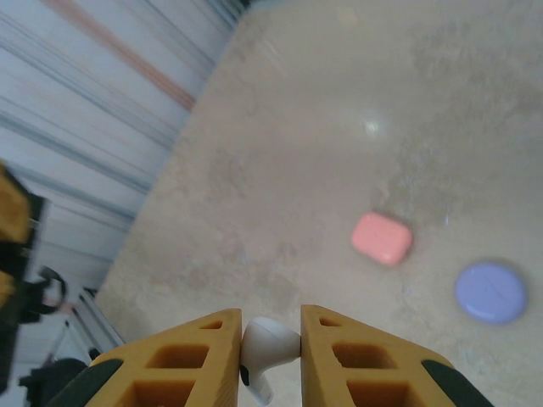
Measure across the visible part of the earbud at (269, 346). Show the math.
Physical span ≈ 2.0 cm
Endpoints: (245, 385), (283, 325)
Span in pixels = √((283 - 245)² + (385 - 325)²) = 71 px
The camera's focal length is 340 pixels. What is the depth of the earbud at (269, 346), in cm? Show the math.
Depth = focal length × physical span / span in pixels = 340 × 2.0 / 71 = 9.6 cm
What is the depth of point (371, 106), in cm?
43.7
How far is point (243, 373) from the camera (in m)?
0.090
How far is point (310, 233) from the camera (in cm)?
41.7
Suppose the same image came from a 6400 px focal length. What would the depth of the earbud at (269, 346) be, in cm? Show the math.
Depth = focal length × physical span / span in pixels = 6400 × 2.0 / 71 = 180.3 cm
